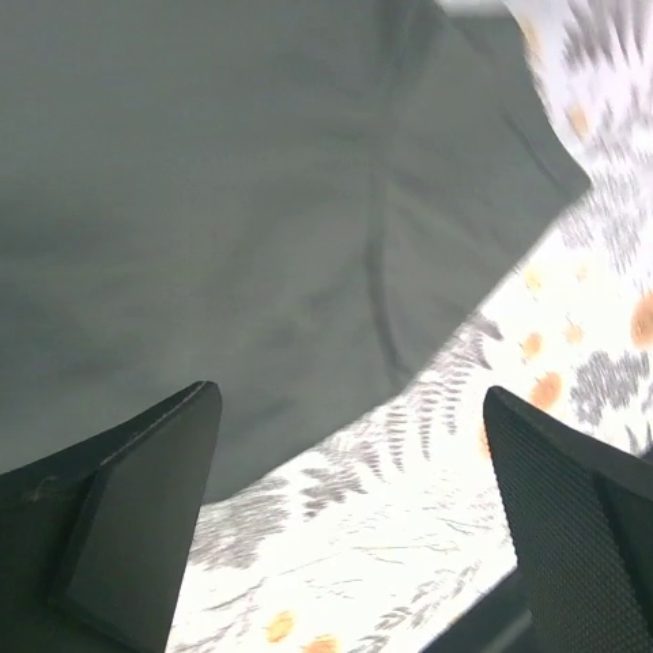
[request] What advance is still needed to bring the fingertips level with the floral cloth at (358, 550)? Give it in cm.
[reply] 1.8 centimeters
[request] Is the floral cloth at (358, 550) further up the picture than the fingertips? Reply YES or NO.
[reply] NO
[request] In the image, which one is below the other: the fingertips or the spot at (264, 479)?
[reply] the spot at (264, 479)
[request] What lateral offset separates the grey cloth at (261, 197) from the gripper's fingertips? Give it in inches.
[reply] 1.5 inches to the left
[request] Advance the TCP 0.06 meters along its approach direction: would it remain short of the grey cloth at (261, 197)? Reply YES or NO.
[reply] YES
